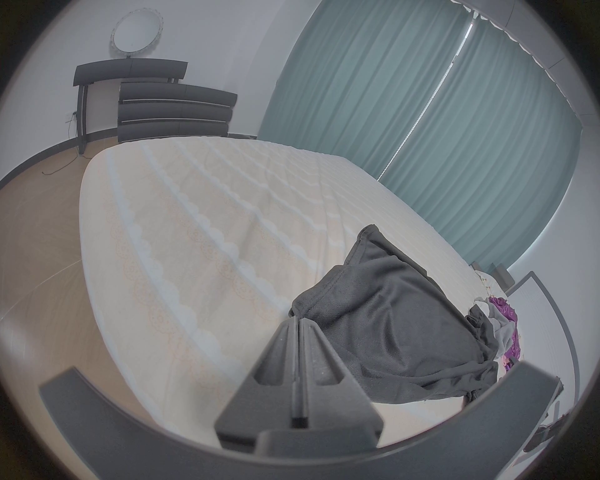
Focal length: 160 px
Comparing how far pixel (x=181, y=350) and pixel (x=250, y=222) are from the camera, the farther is pixel (x=250, y=222).
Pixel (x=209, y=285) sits 13.7 cm from the camera.
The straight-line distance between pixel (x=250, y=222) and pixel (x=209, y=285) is 10.6 cm.
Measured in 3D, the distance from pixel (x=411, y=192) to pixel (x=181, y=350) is 171.0 cm.
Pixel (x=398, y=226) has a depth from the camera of 52.9 cm.
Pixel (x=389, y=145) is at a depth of 122.4 cm.
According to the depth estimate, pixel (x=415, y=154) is 113.0 cm from the camera.
